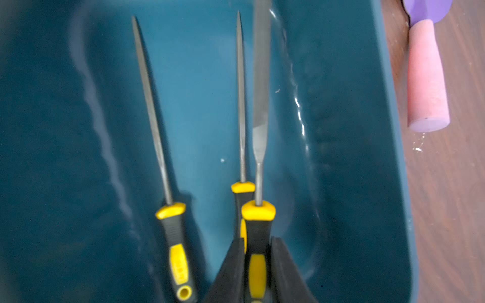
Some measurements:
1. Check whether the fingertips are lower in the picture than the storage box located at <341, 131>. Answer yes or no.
Yes.
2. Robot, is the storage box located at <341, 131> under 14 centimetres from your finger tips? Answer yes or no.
Yes.
